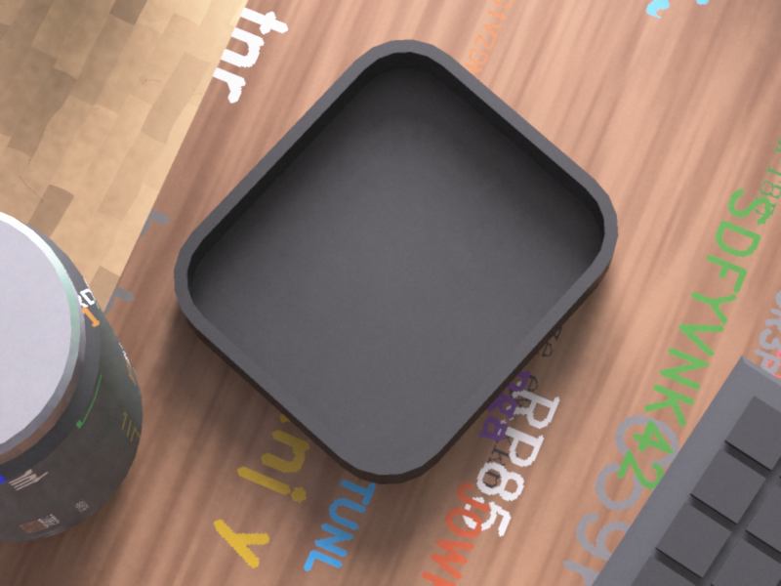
Query: How far from the tray at 395,261 is the spot at 343,128 (cm)?
Result: 4.5 centimeters
Query: Along the viewing direction, how far away is the tray at 395,261 (cm)?
Result: 75.2 centimeters
Query: does the spot at 285,40 sit further than 200 centimeters away from the lens
Return a boolean.
Result: False
Query: What distance separates the spot at 708,524 from the camera (cm)?
Result: 71.9 centimeters
Query: Say the depth of the spot at 573,70. Use cm.
Result: 76.8 centimeters
Query: Work out how far the spot at 606,299 is from the camera's viewpoint. Use cm.
Result: 75.2 centimeters
Query: Could you estimate how far the spot at 185,88 is from the camera (cm)?
Result: 76.8 centimeters
Query: Let me know the depth of the spot at 237,414. Use cm.
Result: 74.5 centimeters
